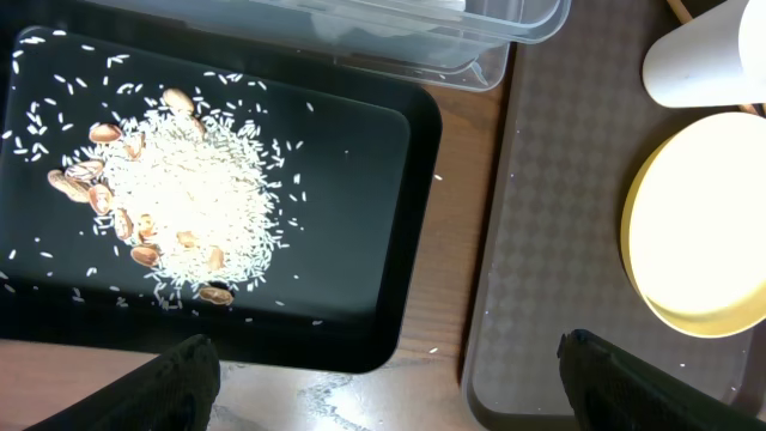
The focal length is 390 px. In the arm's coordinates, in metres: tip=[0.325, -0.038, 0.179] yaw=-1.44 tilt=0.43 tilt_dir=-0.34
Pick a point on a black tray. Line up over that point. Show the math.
Black tray: pixel (348, 241)
Spot straight below the gripper: (331, 243)
Gap right in the picture: about 0.013 m
Gap up in the picture: about 0.001 m
Picture right, in the arm's axes = (cos(yaw), sin(yaw)) = (cos(-1.44), sin(-1.44)) = (0.130, -0.991)
Picture up, in the arm's axes = (-sin(yaw), cos(yaw)) = (0.991, 0.130)
Move = gap right * picture right + gap up * picture up = 0.013 * (0.130, -0.991) + 0.001 * (0.991, 0.130) = (0.003, -0.013) m
New position = tip + move = (0.325, -0.038) + (0.003, -0.013) = (0.328, -0.051) m
Length of the move = sqrt(0.003^2 + (-0.013)^2) = 0.013 m
Already lined up (within 0.02 m)? 0.013 < 0.02, so yes
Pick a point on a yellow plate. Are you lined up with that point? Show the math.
Yellow plate: pixel (706, 228)
Spot straight below the gripper: (331, 243)
Gap right in the picture: about 0.320 m
Gap up in the picture: about 0.009 m
Picture right, in the arm's axes = (cos(yaw), sin(yaw)) = (cos(-1.44), sin(-1.44)) = (0.130, -0.991)
Picture up, in the arm's axes = (-sin(yaw), cos(yaw)) = (0.991, 0.130)
Move = gap right * picture right + gap up * picture up = 0.320 * (0.130, -0.991) + 0.009 * (0.991, 0.130) = (0.051, -0.316) m
New position = tip + move = (0.325, -0.038) + (0.051, -0.316) = (0.376, -0.354) m
Length of the move = sqrt(0.051^2 + (-0.316)^2) = 0.320 m
Lined up (within 0.02 m)? 0.320 >= 0.02, so no
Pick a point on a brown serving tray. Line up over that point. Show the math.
Brown serving tray: pixel (539, 241)
Spot straight below the gripper: (331, 243)
Gap right in the picture: about 0.163 m
Gap up in the picture: about 0.000 m
Picture right, in the arm's axes = (cos(yaw), sin(yaw)) = (cos(-1.44), sin(-1.44)) = (0.130, -0.991)
Picture up, in the arm's axes = (-sin(yaw), cos(yaw)) = (0.991, 0.130)
Move = gap right * picture right + gap up * picture up = 0.163 * (0.130, -0.991) + 0.000 * (0.991, 0.130) = (0.021, -0.162) m
New position = tip + move = (0.325, -0.038) + (0.021, -0.162) = (0.346, -0.200) m
Length of the move = sqrt(0.021^2 + (-0.162)^2) = 0.163 m
Already lined up (within 0.02 m)? 0.163 >= 0.02, so no
